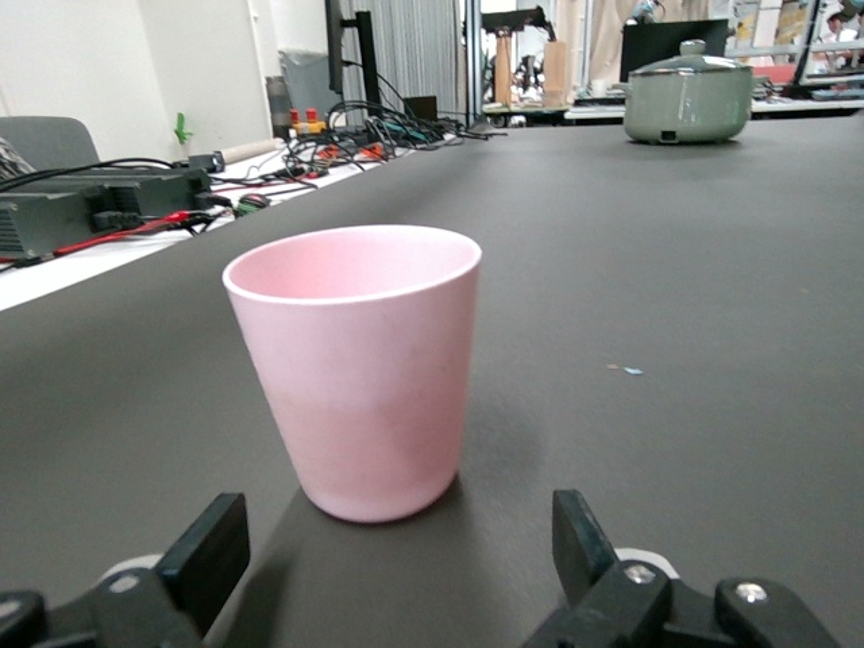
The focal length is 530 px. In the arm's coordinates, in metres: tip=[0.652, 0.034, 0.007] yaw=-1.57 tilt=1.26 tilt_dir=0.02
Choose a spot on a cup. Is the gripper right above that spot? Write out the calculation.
Cup: pixel (355, 316)
Spot straight below the gripper: (403, 527)
Error right in the picture ~ -0.004 m
Error up in the picture ~ -0.009 m (measured parallel to the ground, though from here the point appears above the landing spot)
Picture right, in the arm's axes = (cos(yaw), sin(yaw)) = (cos(-1.57), sin(-1.57)) = (0.001, -1.000)
Picture up, in the arm's axes = (-sin(yaw), cos(yaw)) = (1.000, 0.001)
Move = error right * picture right + error up * picture up = -0.004 * (0.001, -1.000) + (-0.009) * (1.000, 0.001) = (-0.009, 0.004) m
New position = tip + move = (0.652, 0.034) + (-0.009, 0.004) = (0.643, 0.038) m
Distance to move = sqrt((-0.009)**2 + 0.004**2) = 0.010 m
Lined up (within 0.02 m)? 0.010 < 0.02, so yes
